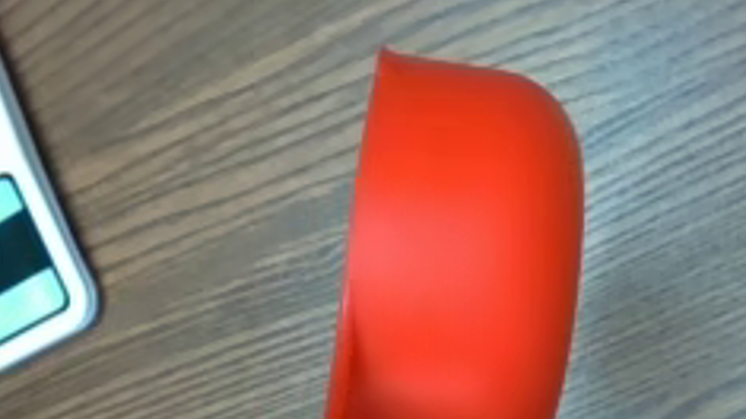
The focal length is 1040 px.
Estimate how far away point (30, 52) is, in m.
0.40
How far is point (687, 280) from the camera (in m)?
0.33
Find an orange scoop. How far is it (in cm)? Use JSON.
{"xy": [465, 220], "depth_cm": 12.1}
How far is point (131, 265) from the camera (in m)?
0.39
